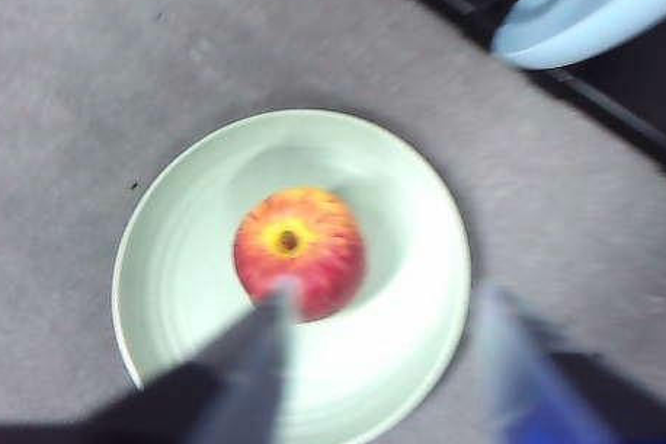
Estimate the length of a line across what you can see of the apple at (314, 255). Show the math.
Real size ≈ 6.8 cm
Endpoints: (241, 226), (362, 274)
Size in the image = √((362 - 241)² + (274 - 226)²) = 130 px
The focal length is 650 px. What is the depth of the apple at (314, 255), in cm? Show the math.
Depth = focal length × real size / size in the image = 650 × 6.8 / 130 = 34.0 cm
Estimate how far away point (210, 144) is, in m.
0.398
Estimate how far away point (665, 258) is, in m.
0.393
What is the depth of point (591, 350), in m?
0.378
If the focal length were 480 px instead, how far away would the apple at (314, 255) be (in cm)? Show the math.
Depth = focal length × real size / size in the image = 480 × 6.8 / 130 = 25.1 cm
